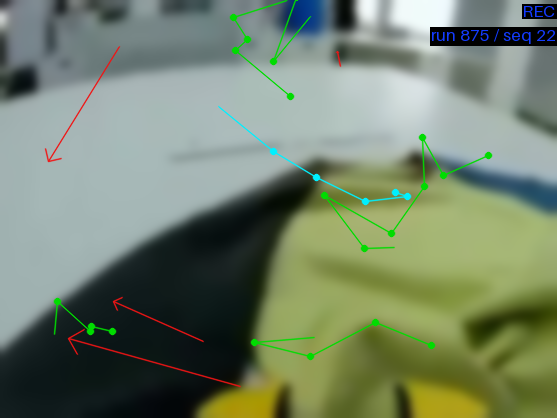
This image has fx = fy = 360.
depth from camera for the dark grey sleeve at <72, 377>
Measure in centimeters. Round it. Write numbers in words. fourteen centimetres
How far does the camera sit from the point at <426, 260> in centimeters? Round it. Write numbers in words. twenty-three centimetres
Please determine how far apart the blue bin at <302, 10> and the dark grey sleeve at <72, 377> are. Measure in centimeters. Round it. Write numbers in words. two hundred sixty-six centimetres
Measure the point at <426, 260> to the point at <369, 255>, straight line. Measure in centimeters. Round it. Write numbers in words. four centimetres
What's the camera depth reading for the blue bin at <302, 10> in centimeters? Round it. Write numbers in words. two hundred thirty-two centimetres
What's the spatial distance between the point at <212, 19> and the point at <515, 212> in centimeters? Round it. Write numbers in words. ninety-five centimetres
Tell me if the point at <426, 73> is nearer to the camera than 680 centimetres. yes
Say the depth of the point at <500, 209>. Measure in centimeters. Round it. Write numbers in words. thirty centimetres
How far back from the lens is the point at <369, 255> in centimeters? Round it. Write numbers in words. twenty-three centimetres
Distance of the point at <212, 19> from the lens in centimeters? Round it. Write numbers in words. ninety-three centimetres
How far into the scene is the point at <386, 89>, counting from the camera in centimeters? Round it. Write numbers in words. seventy-six centimetres
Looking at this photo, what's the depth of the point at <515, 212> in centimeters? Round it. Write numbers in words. twenty-nine centimetres
